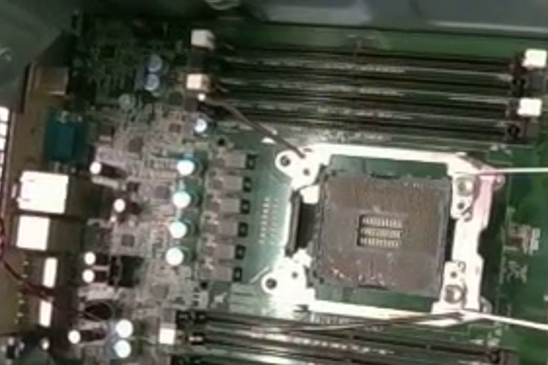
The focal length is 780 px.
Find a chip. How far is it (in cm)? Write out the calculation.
Pixel: (381, 239)
Endpoints: (319, 230), (447, 237)
Size in pixels = sqrt((447 - 319)^2 + (237 - 230)^2) = 128 px
Actual size: about 5.1 cm
Distance from the camera = focal length * actual size / size in pixels = 780 * 5.1 / 128 = 31.1 cm
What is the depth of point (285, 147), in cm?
31.4
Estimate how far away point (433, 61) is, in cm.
30.3
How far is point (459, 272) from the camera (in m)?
0.294
